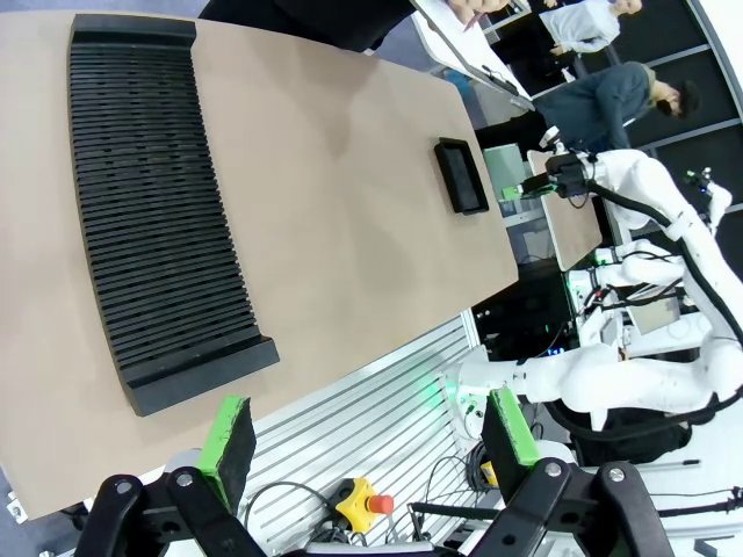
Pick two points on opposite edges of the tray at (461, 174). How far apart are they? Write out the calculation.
Real size ≈ 18.8 cm
Edge pixels: (448, 138), (472, 212)
Size in pixels = sqrt((472 - 448)^2 + (212 - 138)^2) = 78 px
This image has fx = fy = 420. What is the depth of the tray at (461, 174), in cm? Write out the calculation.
Distance from the camera = focal length * real size / size in pixels = 420 * 18.8 / 78 = 101.2 cm
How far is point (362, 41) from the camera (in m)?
0.767
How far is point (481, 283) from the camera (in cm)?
96.7
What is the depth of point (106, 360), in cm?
37.1
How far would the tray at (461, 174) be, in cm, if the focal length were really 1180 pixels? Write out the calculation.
Distance from the camera = focal length * real size / size in pixels = 1180 * 18.8 / 78 = 284.4 cm
